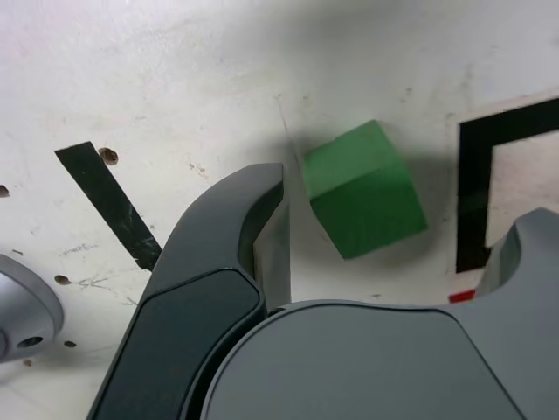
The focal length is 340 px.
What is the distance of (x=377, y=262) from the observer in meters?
0.207

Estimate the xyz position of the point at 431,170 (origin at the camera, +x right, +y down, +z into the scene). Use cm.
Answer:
(7.8, -2.0, 17.1)

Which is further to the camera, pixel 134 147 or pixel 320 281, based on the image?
pixel 320 281

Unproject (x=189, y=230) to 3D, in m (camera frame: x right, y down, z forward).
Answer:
(-0.022, 0.005, 0.086)

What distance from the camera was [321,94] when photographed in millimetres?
148

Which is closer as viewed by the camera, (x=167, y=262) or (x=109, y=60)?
(x=167, y=262)

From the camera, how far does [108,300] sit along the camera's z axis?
221mm

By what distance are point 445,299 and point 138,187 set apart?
0.205 metres

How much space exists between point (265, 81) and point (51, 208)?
13.1 centimetres

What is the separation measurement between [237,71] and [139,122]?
5.0 cm

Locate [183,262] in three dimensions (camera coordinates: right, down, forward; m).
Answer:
(-0.021, 0.012, 0.078)

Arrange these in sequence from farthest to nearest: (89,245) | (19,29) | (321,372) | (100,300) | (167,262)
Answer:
(100,300)
(89,245)
(19,29)
(167,262)
(321,372)

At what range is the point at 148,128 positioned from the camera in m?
0.154

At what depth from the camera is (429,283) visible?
0.218 meters

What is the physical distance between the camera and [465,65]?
0.142m

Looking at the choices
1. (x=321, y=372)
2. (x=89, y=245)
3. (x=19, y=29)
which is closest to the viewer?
(x=321, y=372)

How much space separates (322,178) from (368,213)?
23mm

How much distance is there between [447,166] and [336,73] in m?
0.075

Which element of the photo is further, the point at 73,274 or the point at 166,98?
the point at 73,274

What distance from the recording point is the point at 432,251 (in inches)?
7.98

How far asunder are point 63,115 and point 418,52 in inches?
6.10

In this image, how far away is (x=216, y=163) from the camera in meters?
0.166

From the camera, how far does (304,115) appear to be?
0.153 meters
